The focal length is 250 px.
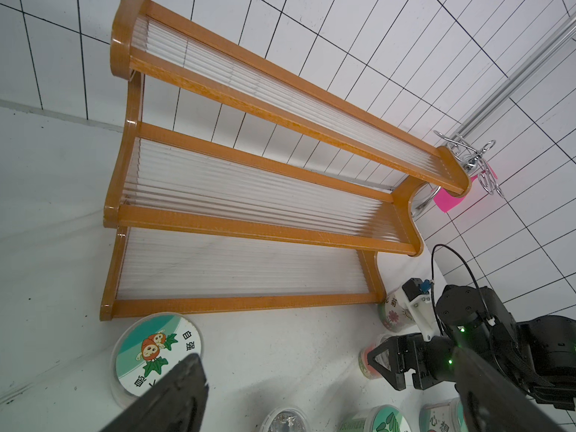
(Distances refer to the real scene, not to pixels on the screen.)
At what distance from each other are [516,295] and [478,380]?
80.9 cm

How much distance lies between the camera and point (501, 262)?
2.126 feet

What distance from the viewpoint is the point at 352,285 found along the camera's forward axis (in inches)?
22.44

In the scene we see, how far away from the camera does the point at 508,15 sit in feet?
1.674

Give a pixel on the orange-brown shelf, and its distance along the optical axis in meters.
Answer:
(263,230), 0.350 meters

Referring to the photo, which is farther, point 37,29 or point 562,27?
point 562,27

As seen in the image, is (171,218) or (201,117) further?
(201,117)

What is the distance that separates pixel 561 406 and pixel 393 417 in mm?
201

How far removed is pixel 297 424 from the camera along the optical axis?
32.4 centimetres

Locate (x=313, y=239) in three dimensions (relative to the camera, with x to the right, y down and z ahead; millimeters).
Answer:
(42, 35, 384)

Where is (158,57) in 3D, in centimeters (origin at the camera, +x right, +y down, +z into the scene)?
(-11.2, -13.2, 24.5)

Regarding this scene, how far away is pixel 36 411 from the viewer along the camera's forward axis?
29.1 cm

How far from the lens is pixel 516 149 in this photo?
63.4 centimetres

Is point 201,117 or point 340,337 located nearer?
point 340,337

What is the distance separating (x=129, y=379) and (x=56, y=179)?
319 millimetres

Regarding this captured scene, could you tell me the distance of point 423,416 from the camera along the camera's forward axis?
1.460ft

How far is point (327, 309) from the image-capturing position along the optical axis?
505 mm

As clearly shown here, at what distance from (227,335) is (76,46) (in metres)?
0.443
